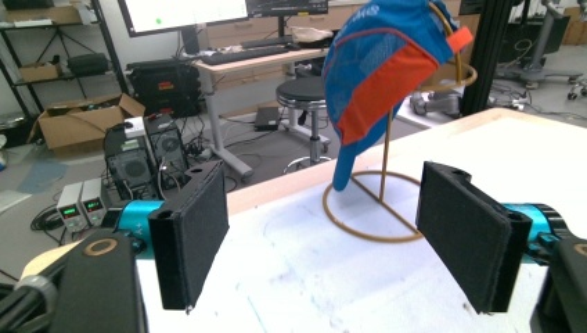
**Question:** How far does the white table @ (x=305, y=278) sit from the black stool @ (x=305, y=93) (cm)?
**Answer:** 93.9 cm.

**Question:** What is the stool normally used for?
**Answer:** It is normally used for sitting on.

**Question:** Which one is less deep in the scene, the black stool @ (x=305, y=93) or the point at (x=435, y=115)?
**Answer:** The black stool @ (x=305, y=93).

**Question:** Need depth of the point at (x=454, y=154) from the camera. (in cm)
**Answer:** 52.5 cm.

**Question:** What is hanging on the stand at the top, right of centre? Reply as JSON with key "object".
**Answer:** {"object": "cap"}

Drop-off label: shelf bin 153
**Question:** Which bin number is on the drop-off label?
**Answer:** The drop-off label says bin 153.

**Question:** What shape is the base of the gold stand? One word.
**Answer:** Circular

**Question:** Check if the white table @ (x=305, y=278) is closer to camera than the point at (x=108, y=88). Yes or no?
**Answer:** Yes.

